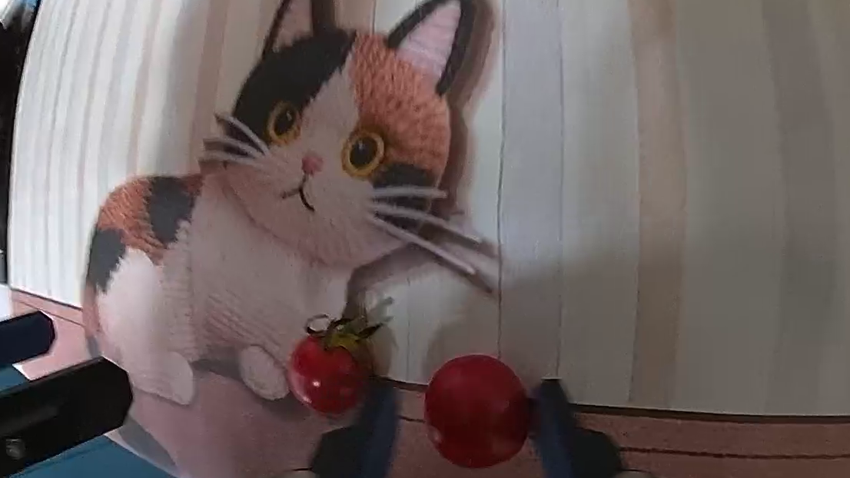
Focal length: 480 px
Taking depth into account, what's the distance between the green stem @ (x=343, y=336) and the stemless cherry tomato @ (x=477, y=422), in mm? Return JSON. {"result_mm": 56}
How wide does the stemless cherry tomato measure, in mm? Return JSON. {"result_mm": 27}
From the camera's point of view, is the stemless cherry tomato or the green stem farther away? Return JSON. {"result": "green stem"}
